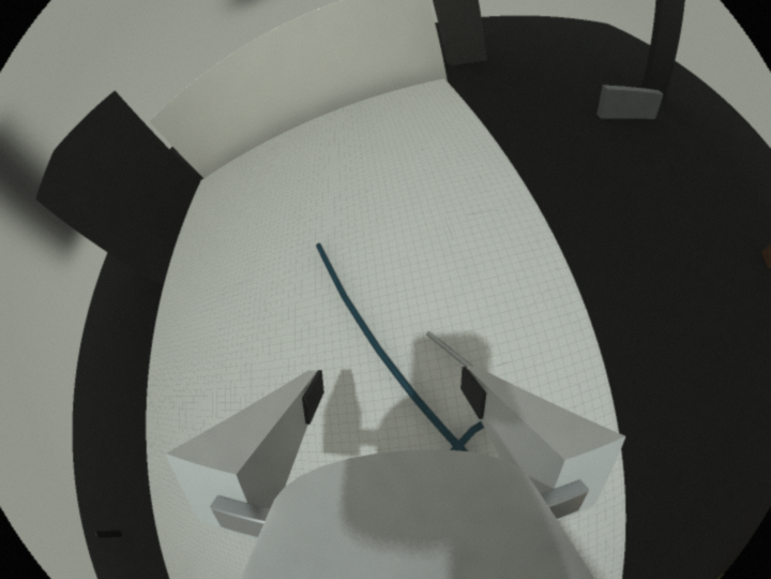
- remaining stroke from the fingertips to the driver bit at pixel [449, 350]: 5.3 centimetres
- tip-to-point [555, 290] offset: 14.0 centimetres right, 4.8 centimetres up and 5.2 centimetres forward
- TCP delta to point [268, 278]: 13.8 centimetres left, 5.3 centimetres up and 15.2 centimetres forward
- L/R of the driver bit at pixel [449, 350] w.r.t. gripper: Right
